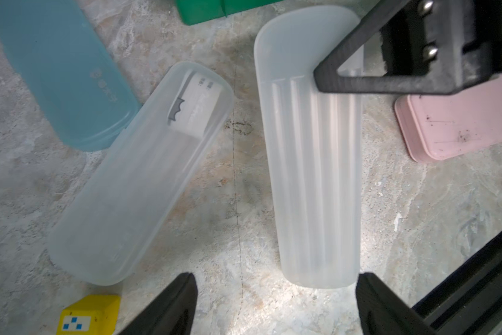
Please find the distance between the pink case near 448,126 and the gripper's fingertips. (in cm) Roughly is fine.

27 cm

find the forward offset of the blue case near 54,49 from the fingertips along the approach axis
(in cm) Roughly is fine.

17 cm

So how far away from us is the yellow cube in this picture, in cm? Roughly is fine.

16 cm

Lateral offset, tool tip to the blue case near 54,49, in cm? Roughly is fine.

left by 22 cm

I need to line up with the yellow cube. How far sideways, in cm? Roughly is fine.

left by 15 cm

